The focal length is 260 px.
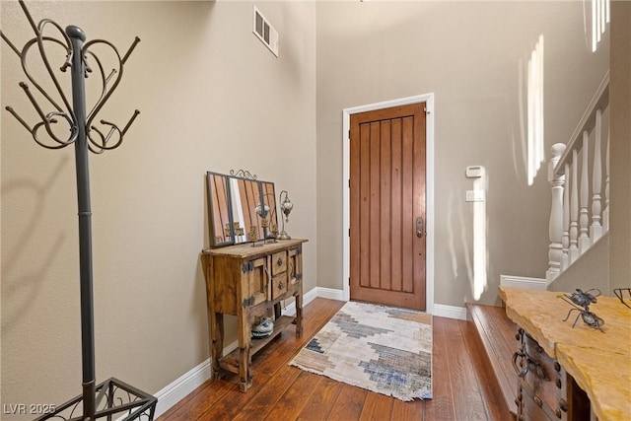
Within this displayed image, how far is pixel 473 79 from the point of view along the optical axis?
2803 millimetres

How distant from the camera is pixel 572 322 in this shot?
2.45ft

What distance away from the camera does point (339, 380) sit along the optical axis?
5.95 ft

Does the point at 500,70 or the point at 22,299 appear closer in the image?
the point at 22,299

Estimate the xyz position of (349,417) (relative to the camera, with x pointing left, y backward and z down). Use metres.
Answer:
(-0.20, -1.49, 1.19)

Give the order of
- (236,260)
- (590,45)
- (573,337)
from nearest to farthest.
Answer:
(573,337) < (236,260) < (590,45)

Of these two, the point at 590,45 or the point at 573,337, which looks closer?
the point at 573,337

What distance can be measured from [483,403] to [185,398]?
1.84 m

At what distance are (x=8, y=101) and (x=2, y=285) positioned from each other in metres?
0.69

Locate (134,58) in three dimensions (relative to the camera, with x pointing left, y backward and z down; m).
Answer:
(0.97, -1.39, -0.81)

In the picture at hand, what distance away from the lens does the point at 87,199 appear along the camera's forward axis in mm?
818

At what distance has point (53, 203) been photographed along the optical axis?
110 cm

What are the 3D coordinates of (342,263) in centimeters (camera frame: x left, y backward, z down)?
(-36, -345, 71)

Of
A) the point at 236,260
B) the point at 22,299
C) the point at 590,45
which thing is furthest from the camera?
the point at 590,45

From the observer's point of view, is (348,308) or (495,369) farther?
(348,308)

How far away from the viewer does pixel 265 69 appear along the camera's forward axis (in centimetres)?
251

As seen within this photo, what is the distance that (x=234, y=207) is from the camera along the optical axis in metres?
2.06

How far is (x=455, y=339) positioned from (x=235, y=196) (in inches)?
91.7

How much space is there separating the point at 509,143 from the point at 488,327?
1815 millimetres

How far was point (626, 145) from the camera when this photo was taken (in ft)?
3.62

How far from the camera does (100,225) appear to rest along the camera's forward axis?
1.24m

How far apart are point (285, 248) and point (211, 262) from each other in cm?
61

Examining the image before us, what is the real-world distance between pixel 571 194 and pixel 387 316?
1925 millimetres
